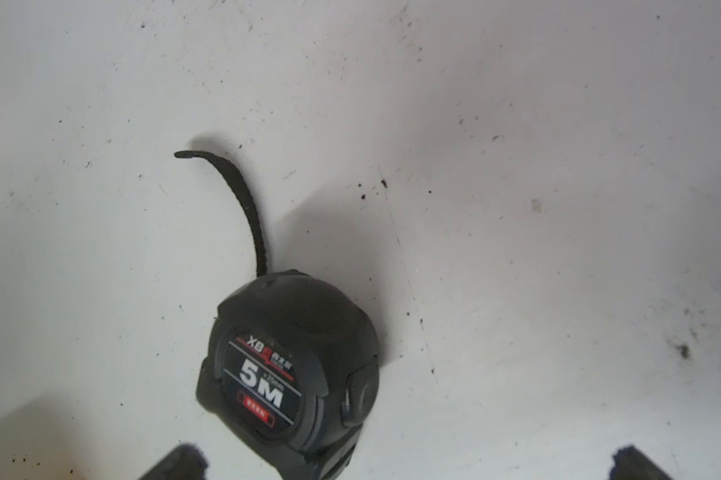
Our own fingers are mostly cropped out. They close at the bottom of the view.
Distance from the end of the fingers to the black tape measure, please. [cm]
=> roughly 6.7 cm
